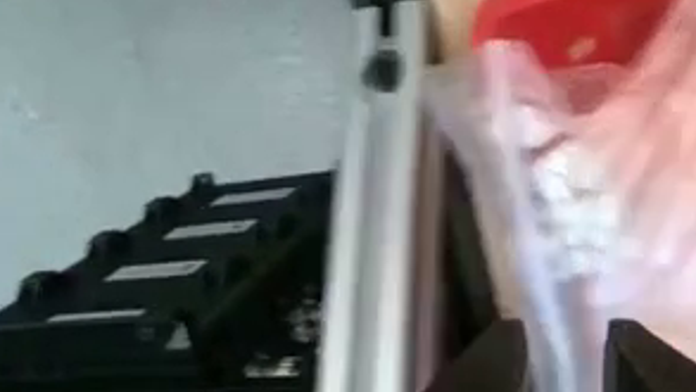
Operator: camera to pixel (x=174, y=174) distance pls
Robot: 1331 mm.
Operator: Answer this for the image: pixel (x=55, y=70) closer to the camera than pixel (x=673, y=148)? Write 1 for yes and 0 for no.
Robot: 0
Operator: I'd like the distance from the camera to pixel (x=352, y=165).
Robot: 185 mm.
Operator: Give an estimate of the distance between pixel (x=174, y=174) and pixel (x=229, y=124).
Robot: 147 mm.
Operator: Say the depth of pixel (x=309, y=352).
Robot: 311 mm.
